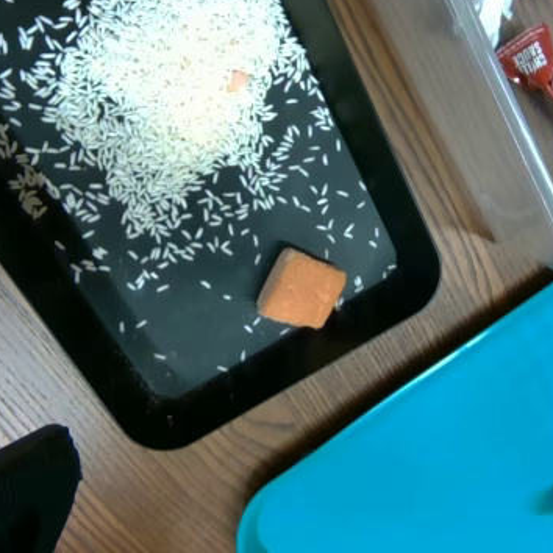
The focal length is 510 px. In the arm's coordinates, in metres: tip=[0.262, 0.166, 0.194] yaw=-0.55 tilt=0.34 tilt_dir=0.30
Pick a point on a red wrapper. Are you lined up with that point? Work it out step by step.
Red wrapper: pixel (527, 55)
Where the gripper would land: (236, 263)
Error right in the picture ≈ 0.159 m
Error up in the picture ≈ 0.116 m
Picture right, in the arm's axes = (cos(yaw), sin(yaw)) = (cos(-0.55), sin(-0.55)) = (0.853, -0.523)
Picture up, in the arm's axes = (-sin(yaw), cos(yaw)) = (0.523, 0.853)
Move = error right · picture right + error up · picture up = 0.159 · (0.853, -0.523) + 0.116 · (0.523, 0.853) = (0.196, 0.016) m
Goal = tip + move = (0.262, 0.166) + (0.196, 0.016) = (0.458, 0.182) m
Distance to move = √(0.196² + 0.016²) = 0.197 m
Lined up (within 0.02 m)? 0.197 ≥ 0.02, so no
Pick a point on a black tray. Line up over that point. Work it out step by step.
Black tray: pixel (180, 372)
Where the gripper would land: (236, 263)
Error right in the picture ≈ -0.034 m
Error up in the picture ≈ -0.064 m
Picture right, in the arm's axes = (cos(yaw), sin(yaw)) = (cos(-0.55), sin(-0.55)) = (0.853, -0.523)
Picture up, in the arm's axes = (-sin(yaw), cos(yaw)) = (0.523, 0.853)
Move = error right · picture right + error up · picture up = -0.034 · (0.853, -0.523) + (-0.064) · (0.523, 0.853) = (-0.062, -0.037) m
Goal = tip + move = (0.262, 0.166) + (-0.062, -0.037) = (0.200, 0.129) m
Distance to move = √((-0.062)² + (-0.037)²) = 0.072 m
Lined up already (within 0.02 m)? 0.072 ≥ 0.02, so no
